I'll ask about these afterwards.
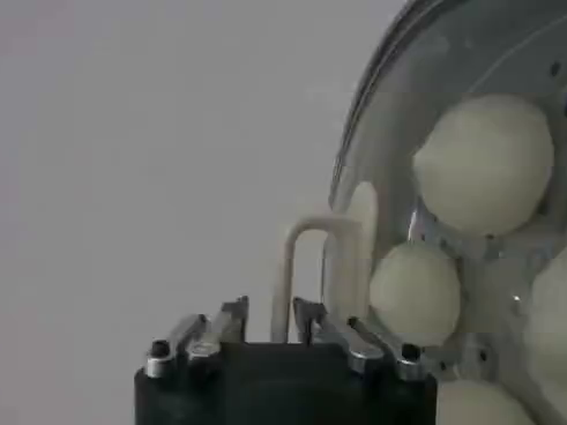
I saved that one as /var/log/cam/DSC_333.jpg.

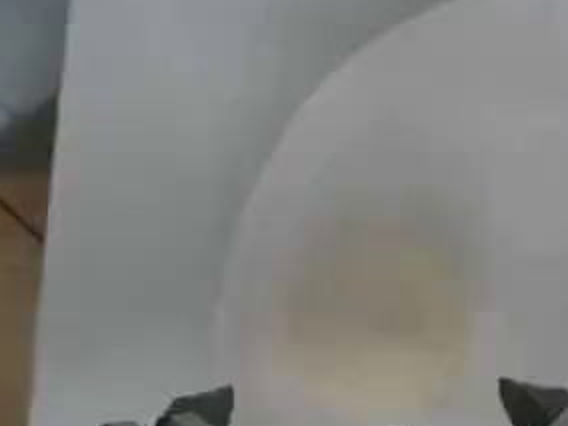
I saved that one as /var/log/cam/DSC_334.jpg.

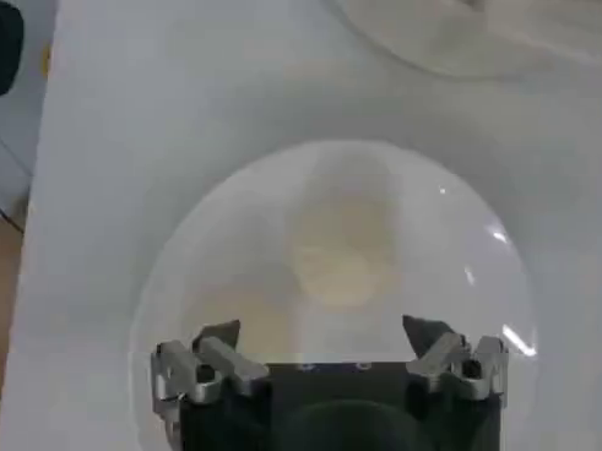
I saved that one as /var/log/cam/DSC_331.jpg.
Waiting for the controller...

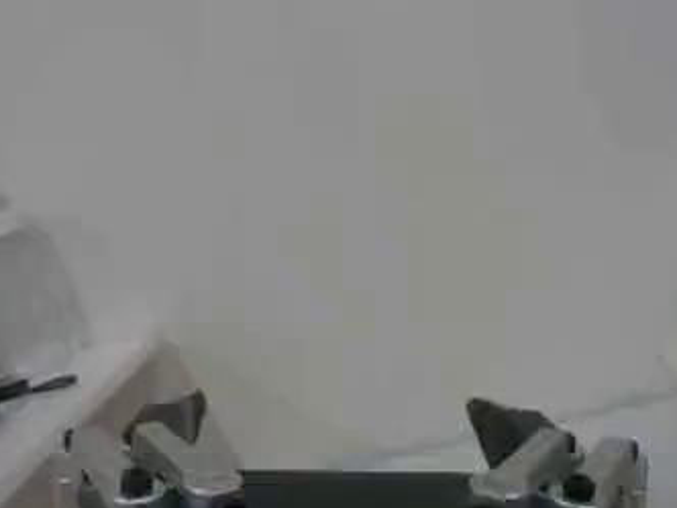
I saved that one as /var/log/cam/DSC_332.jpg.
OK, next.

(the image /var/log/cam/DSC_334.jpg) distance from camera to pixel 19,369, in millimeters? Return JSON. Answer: {"result_mm": 1032}
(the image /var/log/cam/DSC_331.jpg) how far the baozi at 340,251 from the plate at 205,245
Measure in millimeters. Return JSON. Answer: {"result_mm": 98}
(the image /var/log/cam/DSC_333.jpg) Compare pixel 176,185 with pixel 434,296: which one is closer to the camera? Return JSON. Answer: {"result": "pixel 434,296"}
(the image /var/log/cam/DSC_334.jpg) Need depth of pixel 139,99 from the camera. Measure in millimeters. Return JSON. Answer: {"result_mm": 295}
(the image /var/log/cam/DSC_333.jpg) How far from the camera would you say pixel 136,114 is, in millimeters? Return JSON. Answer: {"result_mm": 464}
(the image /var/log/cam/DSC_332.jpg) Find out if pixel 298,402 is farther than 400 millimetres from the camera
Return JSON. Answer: {"result": true}
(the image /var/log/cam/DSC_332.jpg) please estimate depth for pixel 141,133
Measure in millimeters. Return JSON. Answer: {"result_mm": 709}
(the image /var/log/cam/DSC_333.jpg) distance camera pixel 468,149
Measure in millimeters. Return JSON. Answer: {"result_mm": 204}
